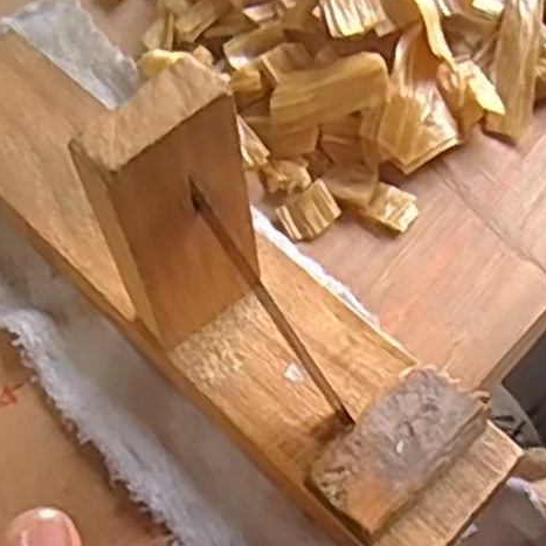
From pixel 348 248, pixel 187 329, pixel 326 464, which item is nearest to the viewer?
pixel 326 464

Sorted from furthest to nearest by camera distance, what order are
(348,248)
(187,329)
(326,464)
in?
1. (348,248)
2. (187,329)
3. (326,464)

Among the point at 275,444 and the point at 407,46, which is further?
the point at 407,46

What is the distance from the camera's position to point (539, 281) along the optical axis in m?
0.343

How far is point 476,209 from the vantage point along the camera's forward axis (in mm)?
362

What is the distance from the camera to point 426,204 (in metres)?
0.364

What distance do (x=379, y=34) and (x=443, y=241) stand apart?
0.298ft

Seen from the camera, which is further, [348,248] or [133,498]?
[348,248]

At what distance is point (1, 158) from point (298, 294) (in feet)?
0.436

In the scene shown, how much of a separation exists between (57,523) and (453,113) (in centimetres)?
24.8

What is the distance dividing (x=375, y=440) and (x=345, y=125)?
0.472ft

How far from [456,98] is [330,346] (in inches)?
5.46

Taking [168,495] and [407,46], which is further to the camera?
[407,46]

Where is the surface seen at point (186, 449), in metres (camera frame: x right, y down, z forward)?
(-0.029, 0.060, 0.308)

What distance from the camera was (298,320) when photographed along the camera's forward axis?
1.019ft

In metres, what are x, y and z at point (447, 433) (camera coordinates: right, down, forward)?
(0.053, 0.049, 0.276)

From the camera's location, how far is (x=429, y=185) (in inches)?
14.49

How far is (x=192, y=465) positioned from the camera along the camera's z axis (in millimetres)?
305

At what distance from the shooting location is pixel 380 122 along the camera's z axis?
1.159 feet

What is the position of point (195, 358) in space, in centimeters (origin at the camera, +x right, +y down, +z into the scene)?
(-2.6, 2.9, 30.3)

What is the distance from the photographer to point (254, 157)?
36.5cm

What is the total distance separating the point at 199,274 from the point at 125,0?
0.208m

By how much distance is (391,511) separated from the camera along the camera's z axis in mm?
264
